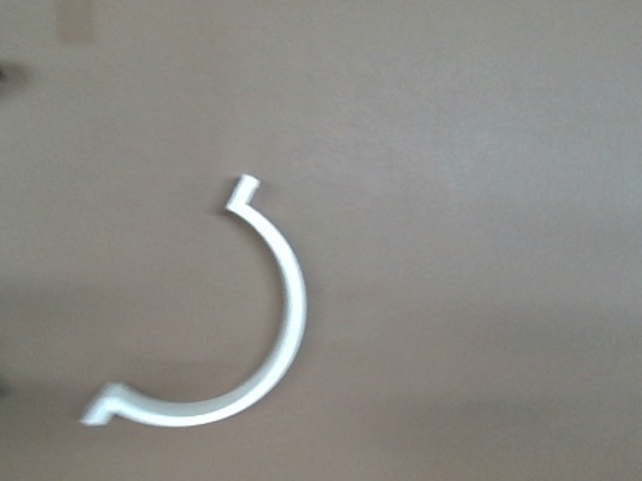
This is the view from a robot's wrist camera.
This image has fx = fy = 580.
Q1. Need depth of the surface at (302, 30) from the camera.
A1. Approx. 39.9 cm.

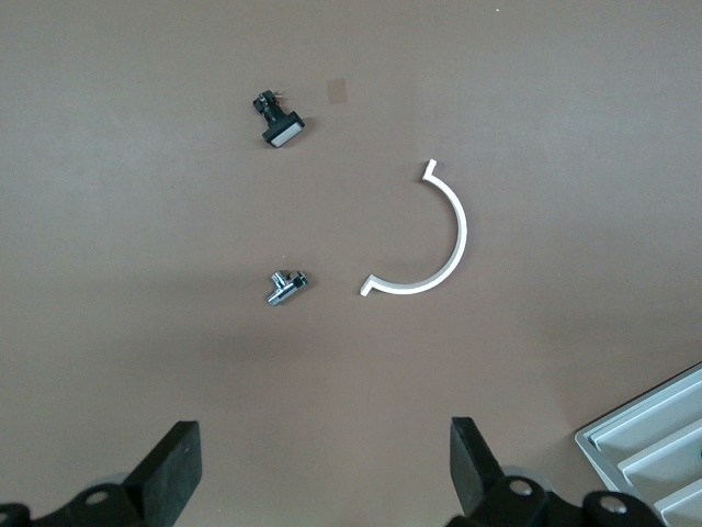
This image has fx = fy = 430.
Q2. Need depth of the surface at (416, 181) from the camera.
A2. Approx. 54.4 cm.

